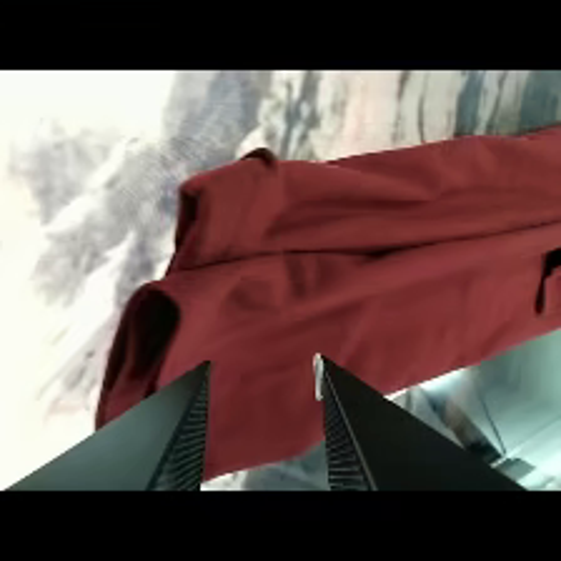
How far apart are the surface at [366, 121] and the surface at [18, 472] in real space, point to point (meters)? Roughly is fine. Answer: About 0.28 meters.
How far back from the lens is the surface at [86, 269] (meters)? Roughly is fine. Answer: The surface at [86, 269] sits about 0.28 meters away.
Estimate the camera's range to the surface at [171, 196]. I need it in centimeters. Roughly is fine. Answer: Its depth is about 30 centimeters.
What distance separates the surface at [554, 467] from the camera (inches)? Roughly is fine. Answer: It's 29 inches away.
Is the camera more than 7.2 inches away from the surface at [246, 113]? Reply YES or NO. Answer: YES
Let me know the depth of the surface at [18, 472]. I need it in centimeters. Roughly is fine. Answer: It's 29 centimeters away.
